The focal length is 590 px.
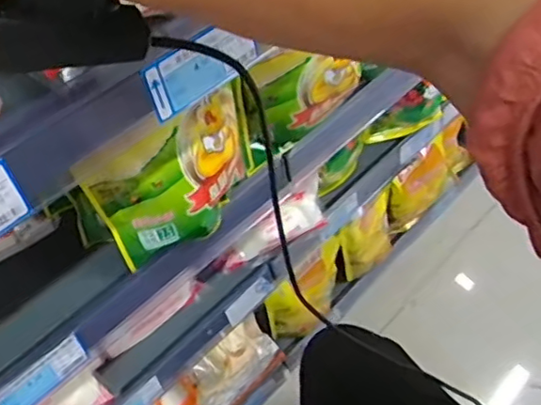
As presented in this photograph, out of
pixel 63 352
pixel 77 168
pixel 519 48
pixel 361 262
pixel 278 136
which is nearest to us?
pixel 519 48

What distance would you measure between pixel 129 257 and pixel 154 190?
75 mm

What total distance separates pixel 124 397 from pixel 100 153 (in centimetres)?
36.9

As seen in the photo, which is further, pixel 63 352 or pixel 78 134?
pixel 78 134

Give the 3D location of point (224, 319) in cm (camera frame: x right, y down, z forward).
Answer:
(-5.9, 14.4, 75.2)

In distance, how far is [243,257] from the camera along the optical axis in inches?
29.20

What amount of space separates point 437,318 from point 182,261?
654mm

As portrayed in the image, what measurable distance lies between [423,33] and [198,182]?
0.270 metres

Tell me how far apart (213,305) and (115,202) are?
0.332 m

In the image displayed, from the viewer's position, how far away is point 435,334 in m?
1.202

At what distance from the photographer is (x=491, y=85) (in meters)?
0.216

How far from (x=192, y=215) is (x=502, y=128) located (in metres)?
0.287

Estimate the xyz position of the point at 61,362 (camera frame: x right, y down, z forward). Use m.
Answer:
(-0.167, 0.127, 0.475)

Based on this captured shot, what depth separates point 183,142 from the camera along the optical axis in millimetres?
442

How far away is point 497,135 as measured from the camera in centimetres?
22.7

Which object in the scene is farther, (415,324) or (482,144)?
(415,324)

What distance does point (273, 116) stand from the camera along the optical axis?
540mm

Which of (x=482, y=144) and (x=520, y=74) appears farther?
(x=482, y=144)

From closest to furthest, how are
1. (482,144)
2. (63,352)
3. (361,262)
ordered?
(482,144) → (63,352) → (361,262)

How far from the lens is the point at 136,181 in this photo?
1.400ft

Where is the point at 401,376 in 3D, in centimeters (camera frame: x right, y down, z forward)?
(14.6, 19.5, 70.7)

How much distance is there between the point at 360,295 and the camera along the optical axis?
1228 millimetres

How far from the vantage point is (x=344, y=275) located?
1.031m
